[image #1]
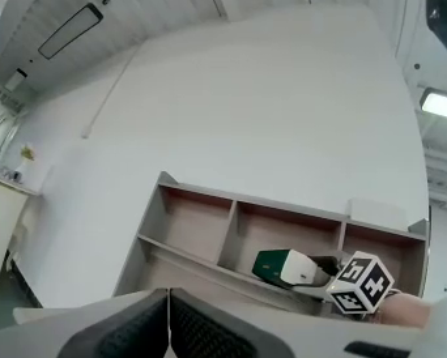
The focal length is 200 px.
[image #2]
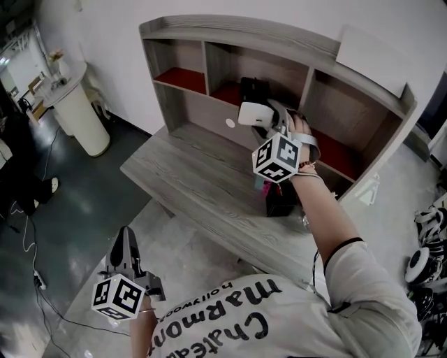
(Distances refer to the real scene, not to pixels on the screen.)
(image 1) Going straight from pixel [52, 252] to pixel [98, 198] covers fifty-three centimetres.
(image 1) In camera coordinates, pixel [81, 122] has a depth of one hundred forty-seven centimetres.
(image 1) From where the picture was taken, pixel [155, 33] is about one hundred seventy-five centimetres away.
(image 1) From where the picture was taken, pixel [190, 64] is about one hundred twenty-seven centimetres away.
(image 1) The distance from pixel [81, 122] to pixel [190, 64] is one hundred eleven centimetres.
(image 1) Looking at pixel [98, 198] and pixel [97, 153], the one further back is pixel [97, 153].
